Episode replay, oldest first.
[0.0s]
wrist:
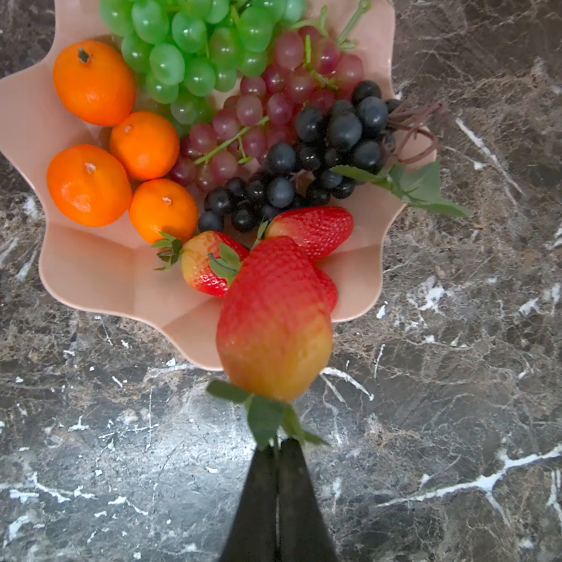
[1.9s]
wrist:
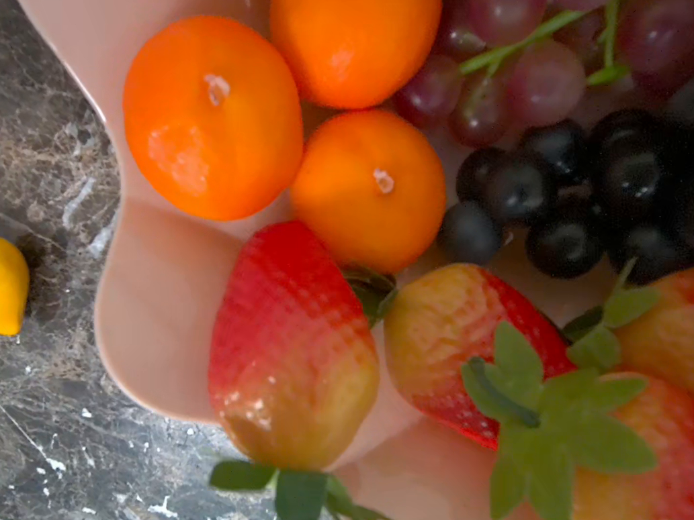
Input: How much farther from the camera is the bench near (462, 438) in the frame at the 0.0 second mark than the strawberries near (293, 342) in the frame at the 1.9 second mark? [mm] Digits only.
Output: 182
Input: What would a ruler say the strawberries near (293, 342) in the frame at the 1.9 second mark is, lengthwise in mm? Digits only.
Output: 52
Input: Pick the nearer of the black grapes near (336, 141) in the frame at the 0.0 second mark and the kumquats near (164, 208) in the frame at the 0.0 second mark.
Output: black grapes
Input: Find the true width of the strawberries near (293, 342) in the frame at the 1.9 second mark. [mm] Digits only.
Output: 36
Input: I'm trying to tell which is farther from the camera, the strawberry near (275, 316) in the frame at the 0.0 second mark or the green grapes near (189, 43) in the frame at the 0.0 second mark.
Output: green grapes
